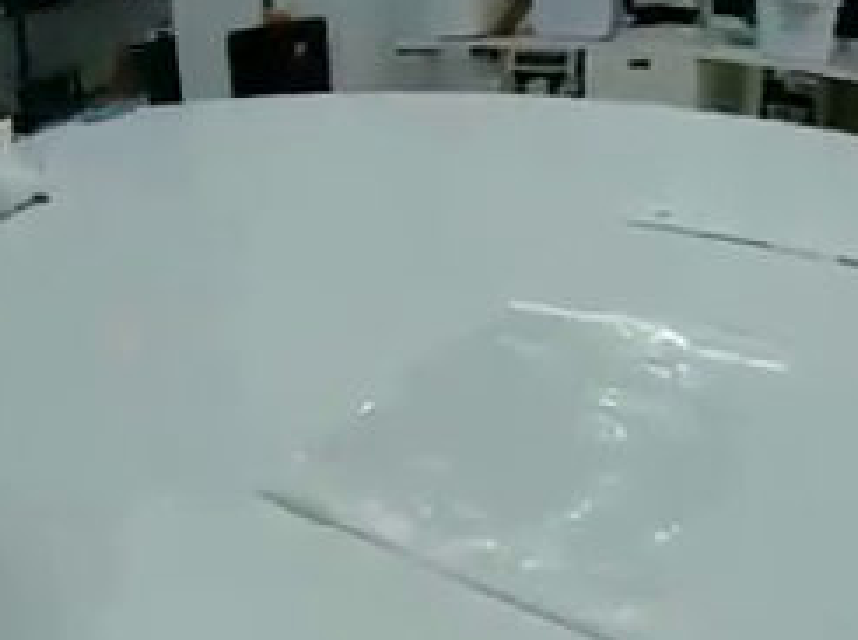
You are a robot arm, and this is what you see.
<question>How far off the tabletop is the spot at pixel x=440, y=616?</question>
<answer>0.0in</answer>
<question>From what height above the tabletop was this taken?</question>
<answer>7.5in</answer>
